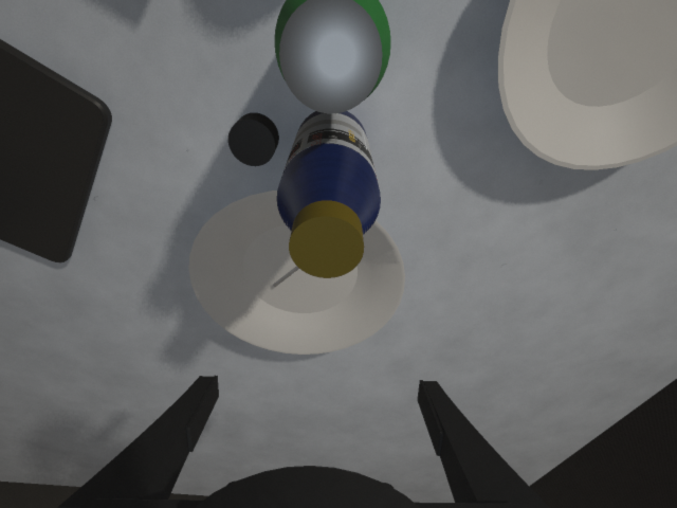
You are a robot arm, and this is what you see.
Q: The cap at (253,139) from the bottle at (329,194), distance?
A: 10.5 centimeters
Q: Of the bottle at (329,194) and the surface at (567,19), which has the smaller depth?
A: the bottle at (329,194)
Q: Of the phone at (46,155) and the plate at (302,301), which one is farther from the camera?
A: the plate
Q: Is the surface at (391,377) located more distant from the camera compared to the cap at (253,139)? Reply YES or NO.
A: YES
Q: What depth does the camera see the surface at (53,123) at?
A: 21.7 centimeters
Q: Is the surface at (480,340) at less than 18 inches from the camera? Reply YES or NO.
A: YES
